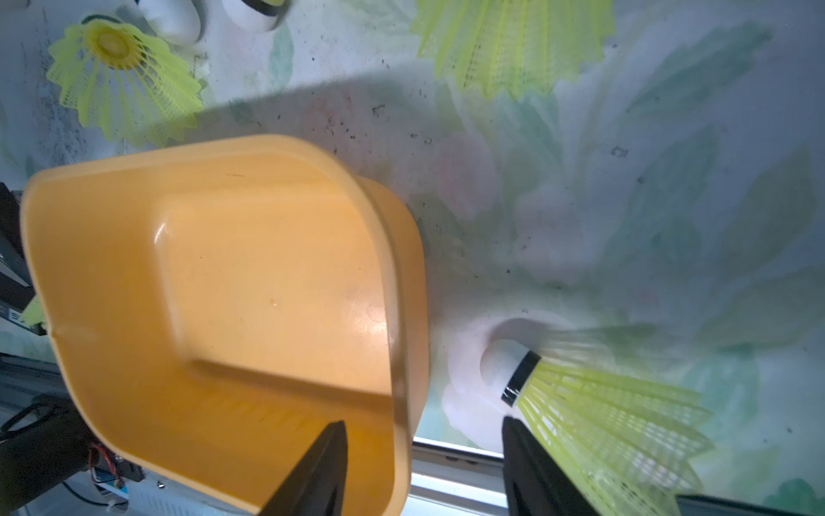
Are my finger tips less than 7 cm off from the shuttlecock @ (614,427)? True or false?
False.

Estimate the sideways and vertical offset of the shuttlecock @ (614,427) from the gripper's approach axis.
9.9 cm to the right / 4.3 cm down.

